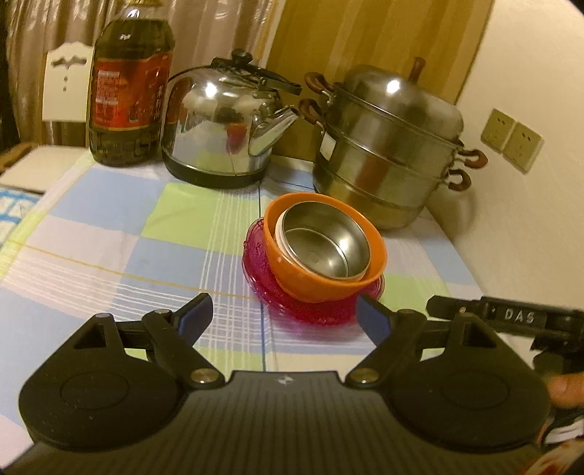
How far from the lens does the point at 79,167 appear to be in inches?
16.24

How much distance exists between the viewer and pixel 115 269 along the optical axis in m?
0.29

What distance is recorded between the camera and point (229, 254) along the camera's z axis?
0.38 m

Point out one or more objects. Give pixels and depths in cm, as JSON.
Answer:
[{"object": "pink plate", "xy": [310, 307], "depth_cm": 29.2}]

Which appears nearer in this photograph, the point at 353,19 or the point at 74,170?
the point at 74,170

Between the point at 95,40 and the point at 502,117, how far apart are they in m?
1.79

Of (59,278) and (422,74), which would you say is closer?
(59,278)

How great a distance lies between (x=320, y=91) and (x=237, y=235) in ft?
1.04

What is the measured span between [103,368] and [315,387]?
55mm

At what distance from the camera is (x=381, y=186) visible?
1.454 feet

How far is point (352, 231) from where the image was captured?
1.132 feet

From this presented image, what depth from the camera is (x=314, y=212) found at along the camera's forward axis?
1.133 feet

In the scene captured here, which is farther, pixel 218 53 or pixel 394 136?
pixel 218 53

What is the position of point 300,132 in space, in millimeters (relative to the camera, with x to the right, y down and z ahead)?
(37, -240, 633)

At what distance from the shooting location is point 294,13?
1.460 feet

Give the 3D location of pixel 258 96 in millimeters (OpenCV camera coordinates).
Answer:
(-44, -220, 406)

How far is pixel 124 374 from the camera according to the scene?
0.05 meters

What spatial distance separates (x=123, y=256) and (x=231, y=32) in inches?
49.88
